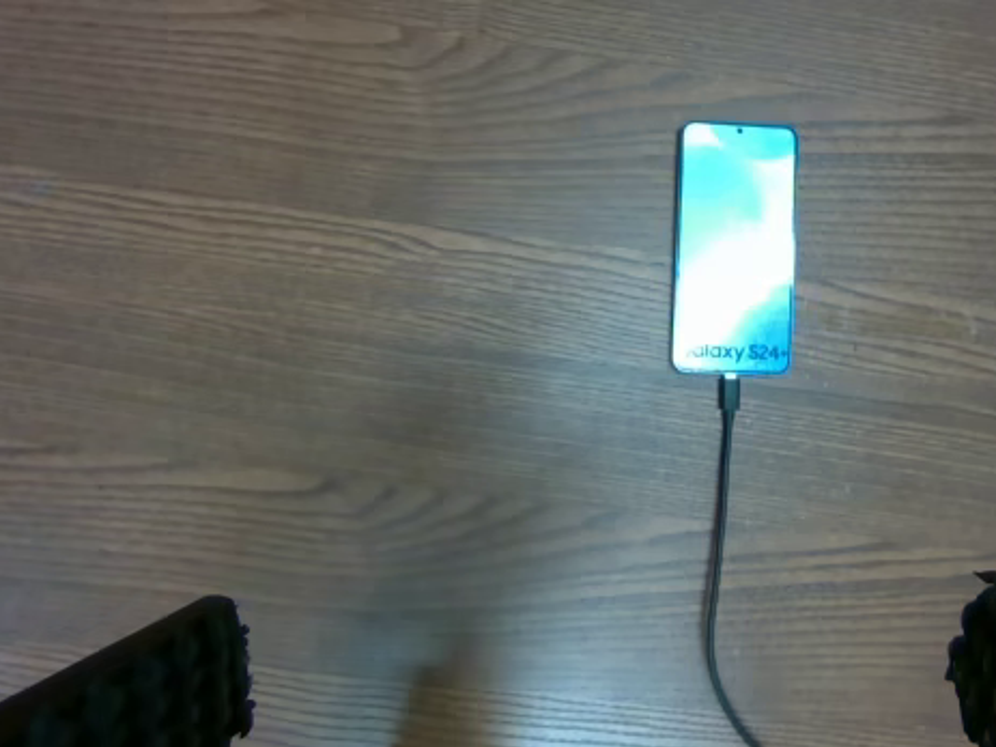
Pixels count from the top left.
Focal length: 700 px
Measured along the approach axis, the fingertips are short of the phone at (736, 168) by 15.2 inches.
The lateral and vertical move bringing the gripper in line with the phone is 3.8 inches right and 0.1 inches up.
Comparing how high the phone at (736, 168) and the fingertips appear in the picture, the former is higher.
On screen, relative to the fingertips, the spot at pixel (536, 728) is lower.
